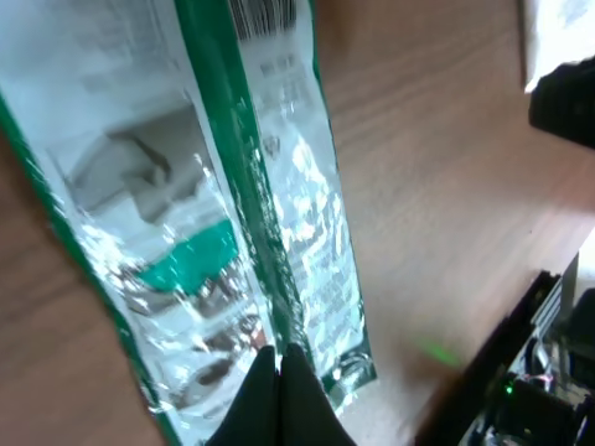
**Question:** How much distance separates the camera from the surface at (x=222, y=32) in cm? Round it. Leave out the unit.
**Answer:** 15

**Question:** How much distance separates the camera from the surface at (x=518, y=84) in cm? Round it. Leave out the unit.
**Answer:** 37

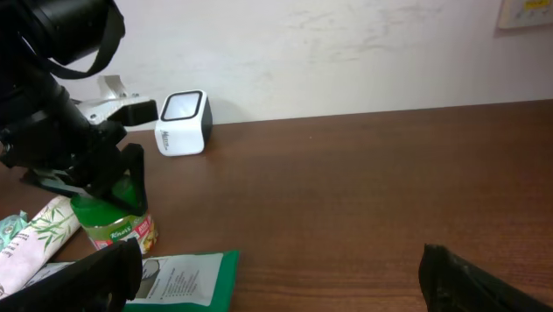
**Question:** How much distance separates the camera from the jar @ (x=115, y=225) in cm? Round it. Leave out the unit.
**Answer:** 29

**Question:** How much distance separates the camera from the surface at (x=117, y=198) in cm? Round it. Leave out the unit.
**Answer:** 28

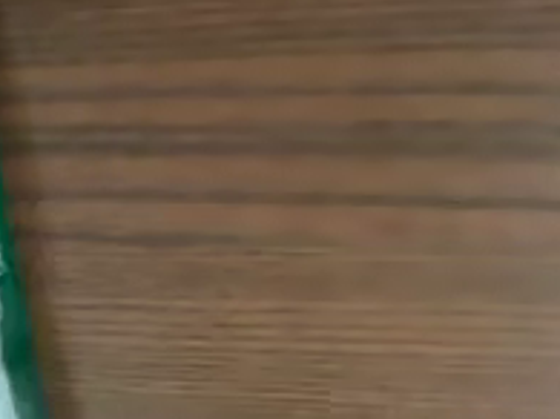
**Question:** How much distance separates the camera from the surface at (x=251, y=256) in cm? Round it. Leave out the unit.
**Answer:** 18

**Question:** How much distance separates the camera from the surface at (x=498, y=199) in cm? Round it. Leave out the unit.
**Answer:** 16

